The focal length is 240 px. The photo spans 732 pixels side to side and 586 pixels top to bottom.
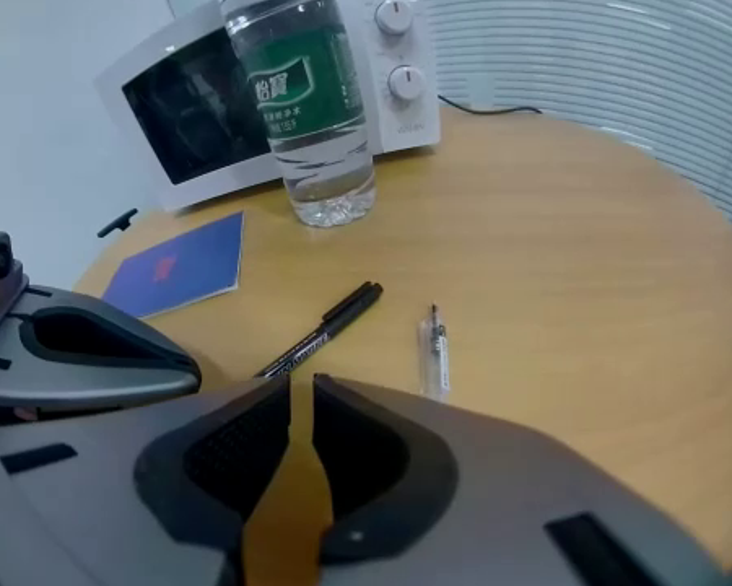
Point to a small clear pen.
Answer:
(438,352)

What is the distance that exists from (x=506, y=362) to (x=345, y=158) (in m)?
0.177

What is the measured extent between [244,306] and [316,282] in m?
0.059

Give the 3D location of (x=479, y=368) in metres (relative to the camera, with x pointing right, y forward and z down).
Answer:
(0.059, 0.129, 0.040)

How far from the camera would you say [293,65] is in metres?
0.116

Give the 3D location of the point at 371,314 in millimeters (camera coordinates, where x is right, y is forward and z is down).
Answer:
(4, 159, 14)

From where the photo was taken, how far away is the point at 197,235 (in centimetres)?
26.0

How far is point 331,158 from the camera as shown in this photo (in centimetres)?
17.5

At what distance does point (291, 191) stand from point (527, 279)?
0.666 ft

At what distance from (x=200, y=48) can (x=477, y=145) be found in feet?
1.265

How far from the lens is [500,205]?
0.216m

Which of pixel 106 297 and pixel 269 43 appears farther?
pixel 106 297

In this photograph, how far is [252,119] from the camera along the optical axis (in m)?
0.232

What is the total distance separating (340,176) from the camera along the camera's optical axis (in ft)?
0.623

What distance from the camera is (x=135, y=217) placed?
0.876m

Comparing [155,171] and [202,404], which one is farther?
[155,171]

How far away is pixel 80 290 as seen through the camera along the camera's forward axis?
22.4cm
